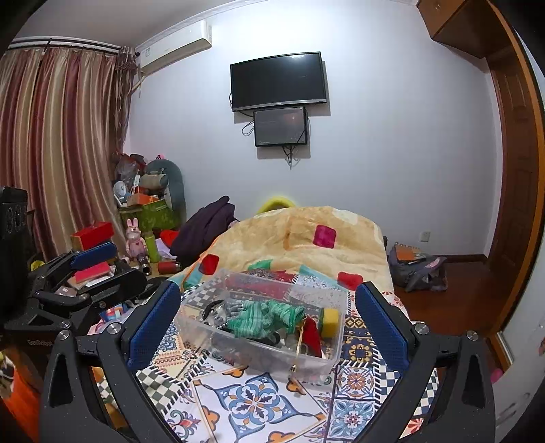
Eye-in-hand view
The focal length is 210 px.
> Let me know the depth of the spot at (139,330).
Estimated at 0.068 meters.
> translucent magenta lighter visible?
no
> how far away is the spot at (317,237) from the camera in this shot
0.806 meters from the camera.
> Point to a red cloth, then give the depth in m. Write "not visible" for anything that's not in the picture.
(311,335), 0.274 meters
